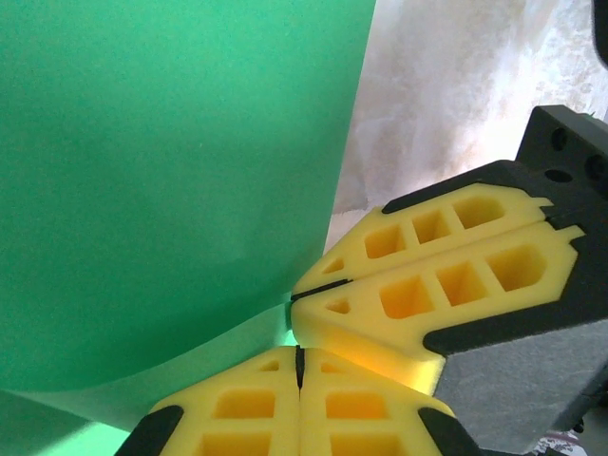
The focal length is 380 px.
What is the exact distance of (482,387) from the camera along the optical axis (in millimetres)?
74

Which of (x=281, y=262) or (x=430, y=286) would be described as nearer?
(x=430, y=286)

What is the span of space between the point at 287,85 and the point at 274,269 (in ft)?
0.164

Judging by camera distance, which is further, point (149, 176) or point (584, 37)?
point (584, 37)

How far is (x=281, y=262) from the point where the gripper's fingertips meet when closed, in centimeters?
3.0

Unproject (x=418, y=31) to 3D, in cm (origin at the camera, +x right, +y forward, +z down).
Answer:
(4.0, 12.4, -6.7)

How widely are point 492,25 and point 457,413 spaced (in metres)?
0.161

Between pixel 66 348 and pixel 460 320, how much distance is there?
7.7 centimetres

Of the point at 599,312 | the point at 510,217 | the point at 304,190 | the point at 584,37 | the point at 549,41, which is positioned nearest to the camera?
the point at 599,312

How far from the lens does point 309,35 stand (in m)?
0.092

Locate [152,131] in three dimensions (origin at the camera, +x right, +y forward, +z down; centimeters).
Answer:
(-2.8, 7.2, -1.9)

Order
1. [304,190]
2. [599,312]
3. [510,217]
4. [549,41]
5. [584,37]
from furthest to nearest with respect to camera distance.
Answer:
1. [584,37]
2. [549,41]
3. [304,190]
4. [510,217]
5. [599,312]

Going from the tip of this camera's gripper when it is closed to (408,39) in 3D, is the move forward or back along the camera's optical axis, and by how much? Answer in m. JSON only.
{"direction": "forward", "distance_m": 0.028}

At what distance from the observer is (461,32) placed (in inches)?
5.68

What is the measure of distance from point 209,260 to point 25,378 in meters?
0.042

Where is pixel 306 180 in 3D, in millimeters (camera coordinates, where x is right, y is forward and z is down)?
(2, 108, -14)

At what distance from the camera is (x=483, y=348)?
67 millimetres

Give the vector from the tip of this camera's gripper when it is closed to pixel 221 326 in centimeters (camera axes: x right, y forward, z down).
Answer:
(-2.1, 0.6, -0.9)

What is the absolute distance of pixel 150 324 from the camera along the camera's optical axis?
0.084 m

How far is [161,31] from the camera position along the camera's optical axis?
68mm

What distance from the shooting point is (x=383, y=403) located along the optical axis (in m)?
0.068

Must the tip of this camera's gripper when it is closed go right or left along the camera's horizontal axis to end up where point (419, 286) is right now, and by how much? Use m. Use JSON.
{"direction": "right", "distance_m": 0.027}

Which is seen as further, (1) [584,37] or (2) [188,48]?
(1) [584,37]

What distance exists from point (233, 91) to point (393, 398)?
7.0cm

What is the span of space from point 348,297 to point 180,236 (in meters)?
0.041

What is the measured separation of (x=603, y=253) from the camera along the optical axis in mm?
72

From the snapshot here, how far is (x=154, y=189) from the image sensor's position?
0.076m
